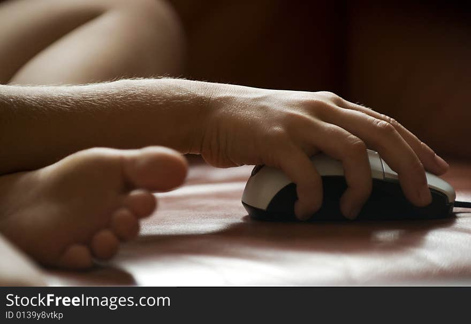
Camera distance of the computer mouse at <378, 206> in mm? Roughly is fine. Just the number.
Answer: 532
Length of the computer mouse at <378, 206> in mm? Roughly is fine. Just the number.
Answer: 120
